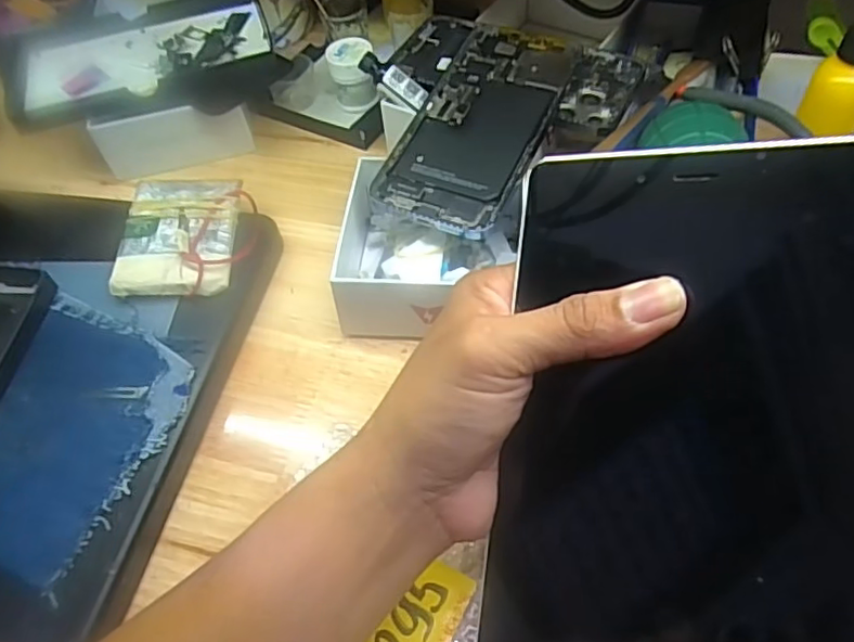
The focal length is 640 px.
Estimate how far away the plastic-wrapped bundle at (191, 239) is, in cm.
39.0
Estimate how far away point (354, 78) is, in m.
0.459
